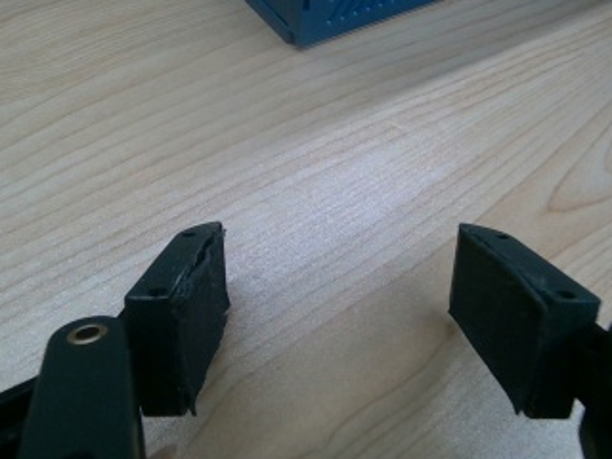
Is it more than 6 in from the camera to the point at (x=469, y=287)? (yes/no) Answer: no
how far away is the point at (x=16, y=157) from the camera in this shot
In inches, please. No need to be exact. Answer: It's about 5 in away.
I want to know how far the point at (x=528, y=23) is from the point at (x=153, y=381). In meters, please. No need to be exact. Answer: Looks like 0.21 m.
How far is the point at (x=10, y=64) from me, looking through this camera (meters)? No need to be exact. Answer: Maybe 0.15 m.
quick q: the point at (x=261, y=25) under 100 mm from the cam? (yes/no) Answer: no
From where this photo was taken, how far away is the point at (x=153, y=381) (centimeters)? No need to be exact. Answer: About 7 cm.
